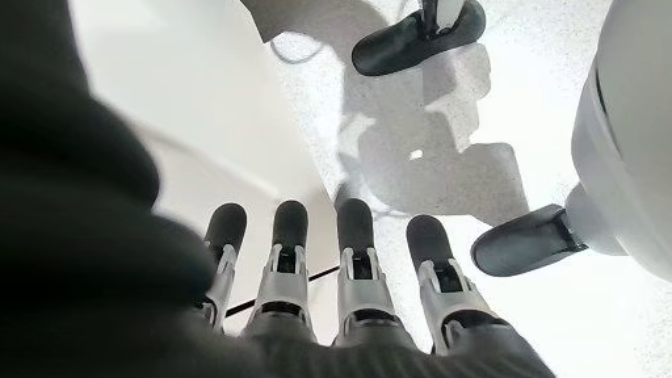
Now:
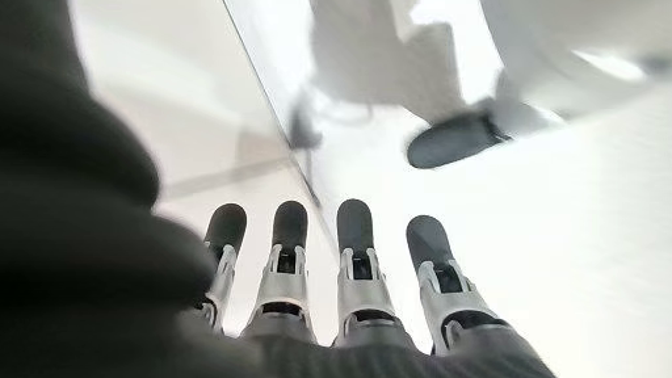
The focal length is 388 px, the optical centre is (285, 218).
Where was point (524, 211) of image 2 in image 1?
[600, 322]
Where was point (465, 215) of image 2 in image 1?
[534, 323]
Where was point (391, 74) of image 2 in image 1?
[448, 177]
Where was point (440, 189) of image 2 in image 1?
[504, 293]
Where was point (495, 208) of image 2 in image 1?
[567, 316]
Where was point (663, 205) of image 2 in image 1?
out of view
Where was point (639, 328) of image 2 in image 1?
out of view
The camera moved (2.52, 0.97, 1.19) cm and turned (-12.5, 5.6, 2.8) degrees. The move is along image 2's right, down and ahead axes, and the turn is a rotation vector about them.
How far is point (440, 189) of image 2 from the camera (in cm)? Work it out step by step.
Same point in image 1: (504, 293)
Lens distortion: small
Corrected for the turn = (504, 293) rotated by (12.5, -5.6, -2.8) degrees = (455, 197)
Shift in x = 455 - 440 = 15 px
Pixels from centre = 455 - 285 = 170 px
Depth = (focal length * move right - pixels from centre * move ahead) / shift = (388 * 2.52 - 170 * 1.19) / 15 = (977.76 - 202.3) / 15 = 775.46 / 15 = 51.7 cm
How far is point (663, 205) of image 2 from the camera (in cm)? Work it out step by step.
Same point in image 1: out of view, so can't triangulate
Depth ≈ 48.0 cm
